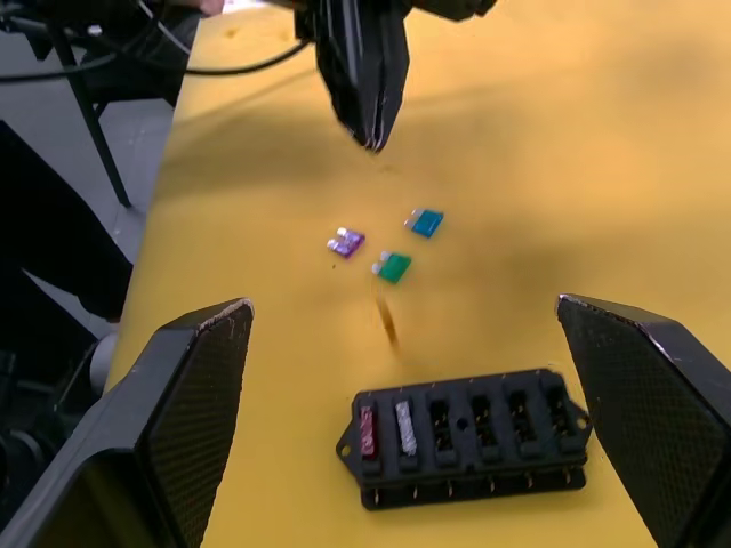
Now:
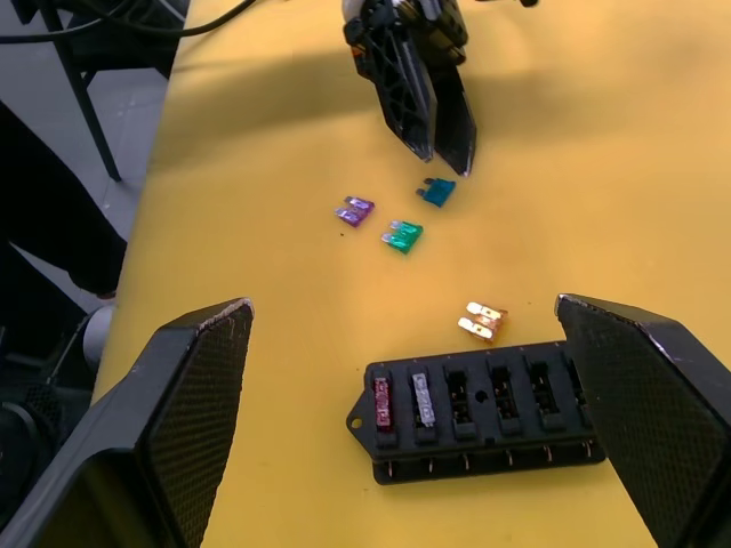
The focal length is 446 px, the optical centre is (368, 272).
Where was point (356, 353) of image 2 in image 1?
[346, 382]
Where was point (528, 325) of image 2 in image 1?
[510, 353]
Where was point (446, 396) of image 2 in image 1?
[428, 424]
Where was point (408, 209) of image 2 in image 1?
[397, 241]
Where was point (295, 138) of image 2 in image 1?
[290, 173]
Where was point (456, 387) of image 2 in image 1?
[439, 415]
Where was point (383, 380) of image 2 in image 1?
[368, 410]
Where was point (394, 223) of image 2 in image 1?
[384, 254]
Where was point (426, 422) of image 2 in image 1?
[408, 451]
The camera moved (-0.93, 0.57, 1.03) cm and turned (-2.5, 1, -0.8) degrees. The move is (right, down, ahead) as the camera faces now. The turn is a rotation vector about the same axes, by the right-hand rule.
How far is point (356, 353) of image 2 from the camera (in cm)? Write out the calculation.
Match in image 1: (346, 382)
Lens distortion: small
With the camera's turn undone = (346, 382) rotated by (2.5, -1, 0.8) degrees = (337, 361)
Shift in x = 337 − 356 = -19 px
Pixels from centre = 337 − 368 = -31 px
Depth = (focal length × move right − pixels from centre × move ahead) / shift = (446 × (-0.93) − (-31) × 1.03) / (-19) = (-414.78 − (-31.93)) / (-19) = -382.85 / (-19) = 20.2 cm
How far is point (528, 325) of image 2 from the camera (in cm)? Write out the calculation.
Match in image 1: (510, 353)
Lens distortion: small
With the camera's turn undone = (510, 353) rotated by (2.5, -1, 0.8) degrees = (500, 335)
Shift in x = 500 − 528 = -28 px
Pixels from centre = 500 − 368 = 132 px
Depth = (focal length × move right − pixels from centre × move ahead) / shift = (446 × (-0.93) − 132 × 1.03) / (-28) = (-414.78 − 135.96) / (-28) = -550.74 / (-28) = 19.7 cm
